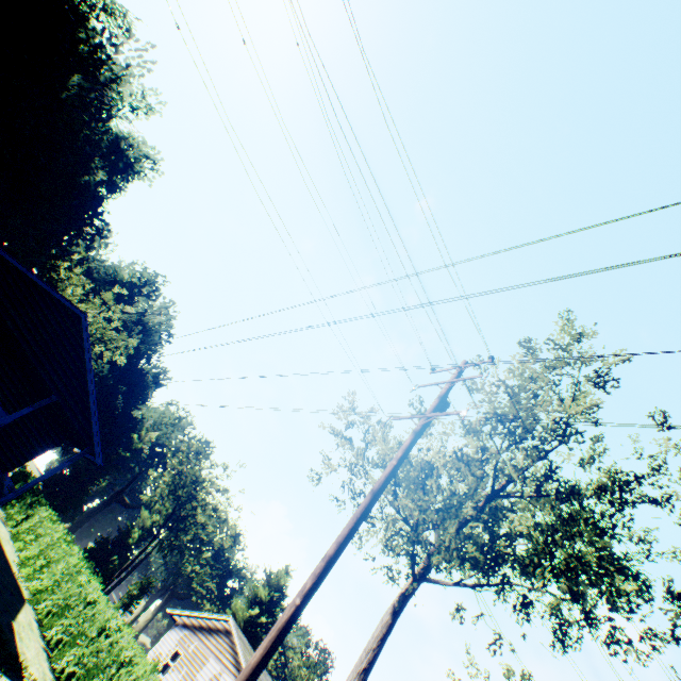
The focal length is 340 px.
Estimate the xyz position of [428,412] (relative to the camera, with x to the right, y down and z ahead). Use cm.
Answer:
(224, 183, 869)

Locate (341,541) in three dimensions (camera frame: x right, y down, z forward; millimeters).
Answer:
(9, 3504, 5949)

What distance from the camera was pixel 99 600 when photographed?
49.3 ft

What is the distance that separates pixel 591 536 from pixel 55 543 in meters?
29.2

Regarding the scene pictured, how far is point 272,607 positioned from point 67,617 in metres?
59.8

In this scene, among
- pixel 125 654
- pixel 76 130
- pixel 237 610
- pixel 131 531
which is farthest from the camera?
pixel 131 531

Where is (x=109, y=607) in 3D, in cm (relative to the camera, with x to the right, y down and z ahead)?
(-977, 1125, 1437)

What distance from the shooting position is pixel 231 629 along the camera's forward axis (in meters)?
24.2

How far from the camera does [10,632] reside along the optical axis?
11.3 meters

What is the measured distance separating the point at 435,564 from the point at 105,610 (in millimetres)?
13775

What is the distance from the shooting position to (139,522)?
2822 inches

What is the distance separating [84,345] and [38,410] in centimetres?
617

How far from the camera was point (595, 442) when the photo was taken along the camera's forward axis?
15.2 metres

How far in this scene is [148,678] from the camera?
10.9 meters

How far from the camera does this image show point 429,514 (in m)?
12.7

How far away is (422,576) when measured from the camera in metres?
13.7

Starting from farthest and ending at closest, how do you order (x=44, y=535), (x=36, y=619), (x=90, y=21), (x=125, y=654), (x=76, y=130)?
(x=90, y=21) > (x=76, y=130) > (x=44, y=535) > (x=36, y=619) > (x=125, y=654)

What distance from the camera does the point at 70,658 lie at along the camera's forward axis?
41.1 ft

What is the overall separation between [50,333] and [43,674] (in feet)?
38.7

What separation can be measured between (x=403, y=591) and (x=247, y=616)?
61.8m

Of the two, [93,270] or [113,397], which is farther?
[93,270]

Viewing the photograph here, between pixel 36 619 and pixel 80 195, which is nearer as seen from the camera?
pixel 36 619

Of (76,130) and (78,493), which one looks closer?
(76,130)
